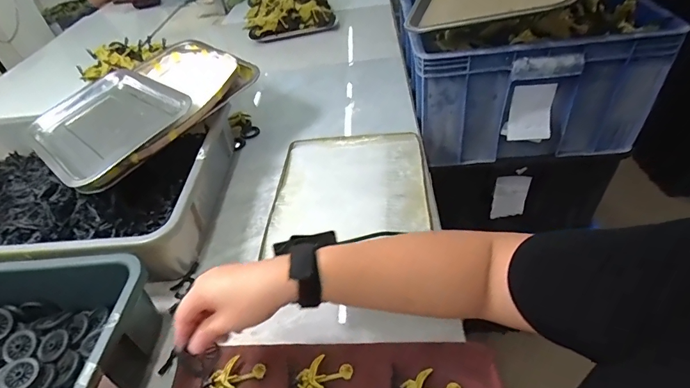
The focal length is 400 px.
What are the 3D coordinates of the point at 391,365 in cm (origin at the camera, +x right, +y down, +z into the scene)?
(4.7, 17.6, 40.5)

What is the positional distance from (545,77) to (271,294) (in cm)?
56.3

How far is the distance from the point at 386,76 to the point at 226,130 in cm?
32.6

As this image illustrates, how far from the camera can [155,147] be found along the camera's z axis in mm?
579

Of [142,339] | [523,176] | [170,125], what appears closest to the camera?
[142,339]

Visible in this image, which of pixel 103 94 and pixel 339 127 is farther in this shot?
pixel 339 127

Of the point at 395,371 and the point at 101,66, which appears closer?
the point at 395,371

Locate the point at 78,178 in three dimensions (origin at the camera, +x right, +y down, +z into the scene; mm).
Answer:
(-360, -21, 534)

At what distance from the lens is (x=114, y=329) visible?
38.2cm

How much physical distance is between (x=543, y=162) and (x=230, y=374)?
0.67 metres

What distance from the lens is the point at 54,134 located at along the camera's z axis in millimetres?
667

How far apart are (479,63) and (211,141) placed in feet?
1.45

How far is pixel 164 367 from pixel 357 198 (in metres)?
0.33

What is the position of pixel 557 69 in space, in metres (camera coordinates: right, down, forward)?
(0.337, -0.198, 0.630)

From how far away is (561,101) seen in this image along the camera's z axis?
2.277 ft

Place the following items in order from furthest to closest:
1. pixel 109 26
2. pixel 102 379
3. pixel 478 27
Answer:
pixel 109 26 → pixel 478 27 → pixel 102 379

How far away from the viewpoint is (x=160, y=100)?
646mm

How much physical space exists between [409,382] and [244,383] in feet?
0.56

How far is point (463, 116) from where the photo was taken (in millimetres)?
714

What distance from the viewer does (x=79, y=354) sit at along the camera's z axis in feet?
1.47

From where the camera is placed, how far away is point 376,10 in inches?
46.07

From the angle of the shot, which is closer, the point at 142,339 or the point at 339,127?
the point at 142,339

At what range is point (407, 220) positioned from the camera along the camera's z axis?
562 mm
